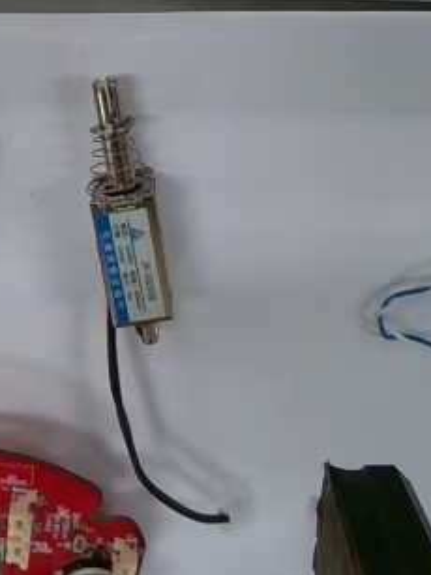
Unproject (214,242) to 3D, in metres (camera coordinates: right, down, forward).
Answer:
(0.000, -0.011, 0.170)

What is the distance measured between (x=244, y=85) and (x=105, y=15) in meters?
0.033

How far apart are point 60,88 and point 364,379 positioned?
105 mm

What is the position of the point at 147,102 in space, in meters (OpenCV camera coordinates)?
(-0.014, -0.039, 0.151)

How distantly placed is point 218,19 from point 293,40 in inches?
0.65

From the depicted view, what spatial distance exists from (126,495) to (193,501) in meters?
0.018

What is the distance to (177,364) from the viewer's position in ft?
0.609

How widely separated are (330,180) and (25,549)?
11.4cm

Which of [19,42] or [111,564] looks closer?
[19,42]

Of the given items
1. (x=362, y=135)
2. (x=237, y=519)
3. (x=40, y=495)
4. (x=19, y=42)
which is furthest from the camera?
(x=237, y=519)

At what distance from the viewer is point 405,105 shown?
6.27 inches

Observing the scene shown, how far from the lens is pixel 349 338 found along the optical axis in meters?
0.188

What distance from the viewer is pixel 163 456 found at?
20.0cm

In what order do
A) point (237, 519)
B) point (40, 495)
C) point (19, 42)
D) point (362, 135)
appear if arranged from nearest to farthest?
point (19, 42) → point (362, 135) → point (40, 495) → point (237, 519)

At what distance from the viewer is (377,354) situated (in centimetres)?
19.2

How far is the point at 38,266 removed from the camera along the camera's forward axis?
167mm

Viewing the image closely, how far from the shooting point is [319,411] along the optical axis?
199mm

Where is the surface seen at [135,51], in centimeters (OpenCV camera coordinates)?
(-1.6, -4.8, 14.5)

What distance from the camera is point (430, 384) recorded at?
0.199 meters

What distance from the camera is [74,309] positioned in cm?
17.4

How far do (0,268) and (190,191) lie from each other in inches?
1.82

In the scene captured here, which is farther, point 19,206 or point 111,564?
point 111,564
